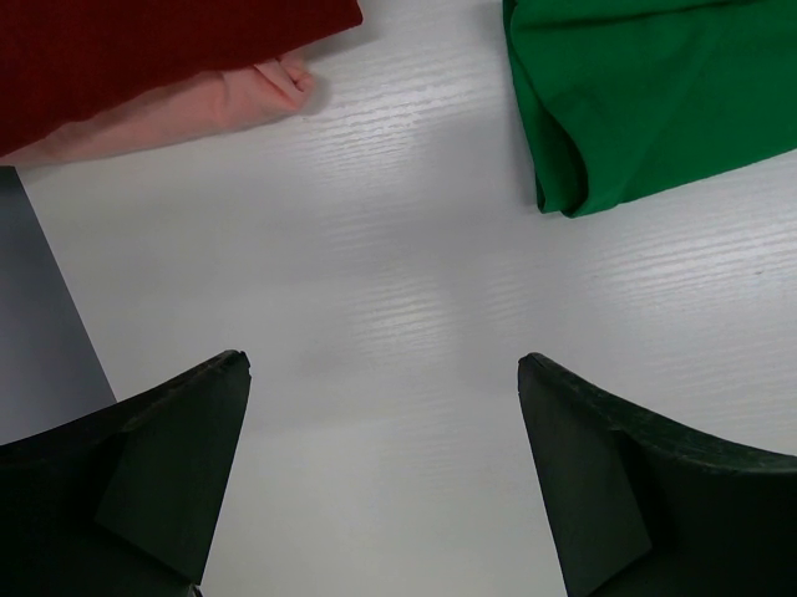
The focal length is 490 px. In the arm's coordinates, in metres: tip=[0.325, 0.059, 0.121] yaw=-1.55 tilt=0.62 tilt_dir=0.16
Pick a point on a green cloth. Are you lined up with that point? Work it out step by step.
Green cloth: pixel (649, 96)
Going straight down, the gripper lands at: (412, 279)
Gap right in the picture ≈ 0.100 m
Gap up in the picture ≈ 0.084 m
Picture right, in the arm's axes = (cos(yaw), sin(yaw)) = (cos(-1.55), sin(-1.55)) = (0.021, -1.000)
Picture up, in the arm's axes = (-sin(yaw), cos(yaw)) = (1.000, 0.021)
Move = gap right × picture right + gap up × picture up = 0.100 × (0.021, -1.000) + 0.084 × (1.000, 0.021) = (0.086, -0.098) m
Goal = tip + move = (0.325, 0.059) + (0.086, -0.098) = (0.411, -0.039) m
Length of the move = √(0.086² + (-0.098)²) = 0.130 m
Lined up (within 0.02 m)? 0.130 ≥ 0.02, so no
